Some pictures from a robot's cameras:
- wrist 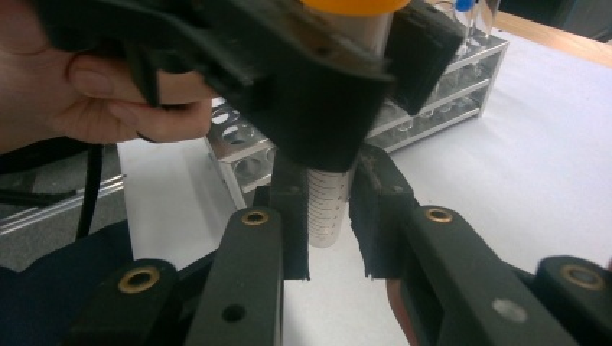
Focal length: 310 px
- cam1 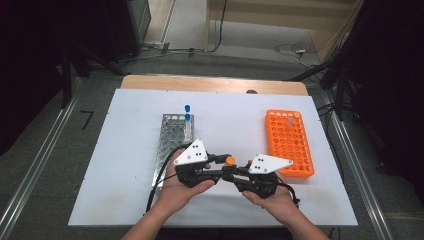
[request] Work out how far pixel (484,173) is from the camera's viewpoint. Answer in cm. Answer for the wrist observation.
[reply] roughly 24.9 centimetres
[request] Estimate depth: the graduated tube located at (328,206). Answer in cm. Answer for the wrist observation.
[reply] roughly 10.1 centimetres
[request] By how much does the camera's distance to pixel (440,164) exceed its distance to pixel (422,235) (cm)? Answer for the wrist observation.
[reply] roughly 19.3 centimetres
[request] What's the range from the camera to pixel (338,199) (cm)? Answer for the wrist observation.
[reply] roughly 9.8 centimetres
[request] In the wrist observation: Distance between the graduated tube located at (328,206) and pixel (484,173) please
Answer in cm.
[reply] roughly 20.1 centimetres
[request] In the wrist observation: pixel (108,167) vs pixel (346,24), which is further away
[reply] pixel (108,167)
